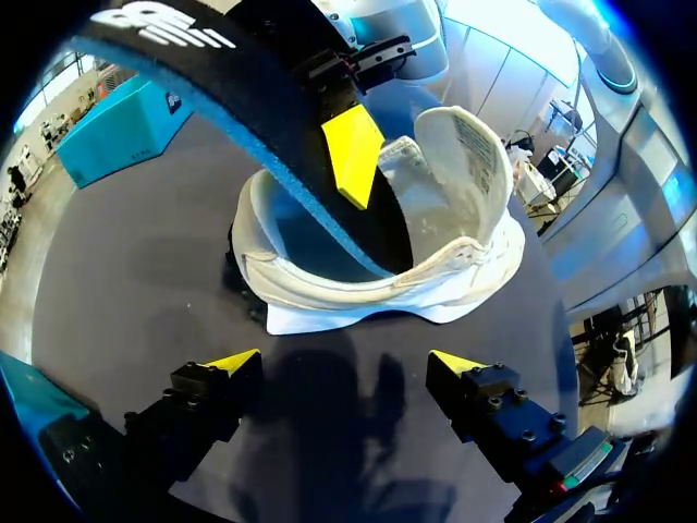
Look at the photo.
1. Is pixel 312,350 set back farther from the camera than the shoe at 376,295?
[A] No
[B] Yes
[B]
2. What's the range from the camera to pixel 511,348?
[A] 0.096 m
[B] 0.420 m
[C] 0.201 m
[C]
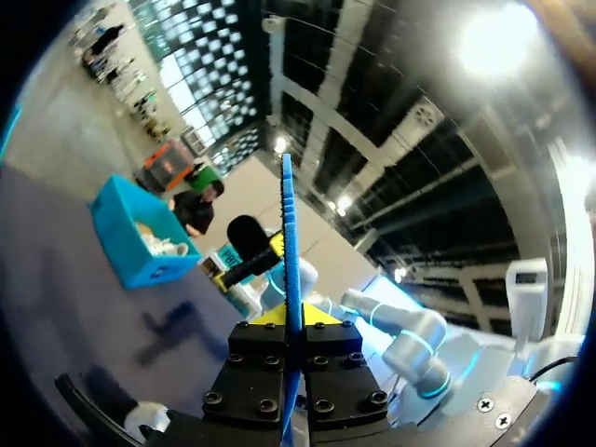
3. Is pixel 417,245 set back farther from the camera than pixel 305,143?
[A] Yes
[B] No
[B]
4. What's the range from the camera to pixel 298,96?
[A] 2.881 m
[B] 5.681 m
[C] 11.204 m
[B]
